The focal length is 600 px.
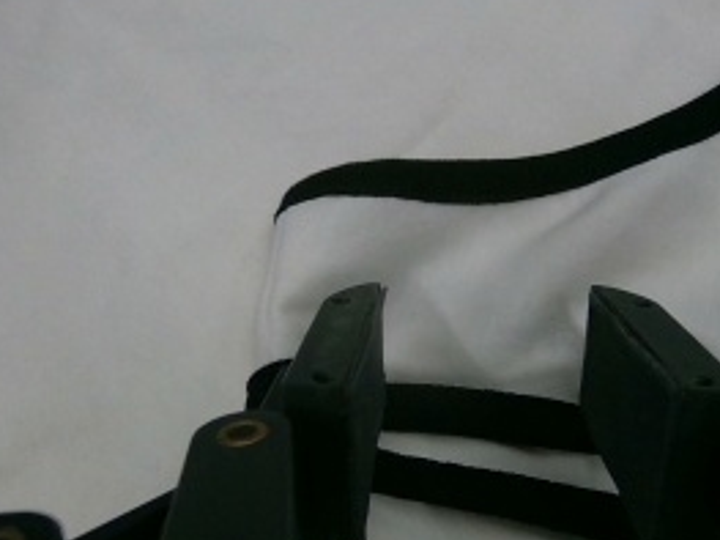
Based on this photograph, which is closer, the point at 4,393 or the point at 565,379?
the point at 565,379

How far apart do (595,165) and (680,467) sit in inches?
3.24

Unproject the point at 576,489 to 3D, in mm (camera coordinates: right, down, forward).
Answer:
(36, 36, 94)

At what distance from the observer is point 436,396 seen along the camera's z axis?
0.316 feet

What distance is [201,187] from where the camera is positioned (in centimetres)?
13.9

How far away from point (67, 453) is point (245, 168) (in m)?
0.068

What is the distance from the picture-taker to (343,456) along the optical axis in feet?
0.228

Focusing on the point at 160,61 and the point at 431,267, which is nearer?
the point at 431,267

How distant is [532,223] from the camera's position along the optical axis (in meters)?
0.126

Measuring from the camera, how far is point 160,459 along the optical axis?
0.113m

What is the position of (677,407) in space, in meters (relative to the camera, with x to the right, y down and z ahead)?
(0.036, 0.016, 0.064)

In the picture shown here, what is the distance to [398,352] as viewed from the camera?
0.111m

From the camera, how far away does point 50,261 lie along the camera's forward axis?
5.33 inches

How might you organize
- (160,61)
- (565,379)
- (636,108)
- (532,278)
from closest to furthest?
(565,379), (532,278), (636,108), (160,61)

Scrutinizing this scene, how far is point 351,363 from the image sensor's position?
7.6 centimetres

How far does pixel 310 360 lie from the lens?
7.7 centimetres

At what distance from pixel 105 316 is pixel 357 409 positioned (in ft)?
0.248

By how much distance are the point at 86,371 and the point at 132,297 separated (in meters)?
0.017

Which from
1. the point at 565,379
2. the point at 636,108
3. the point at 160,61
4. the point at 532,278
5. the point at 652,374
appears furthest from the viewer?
the point at 160,61

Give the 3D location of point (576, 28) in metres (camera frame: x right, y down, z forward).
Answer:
(0.056, -0.063, 0.151)

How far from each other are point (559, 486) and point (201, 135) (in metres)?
0.110

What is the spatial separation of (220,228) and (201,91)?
0.040 metres
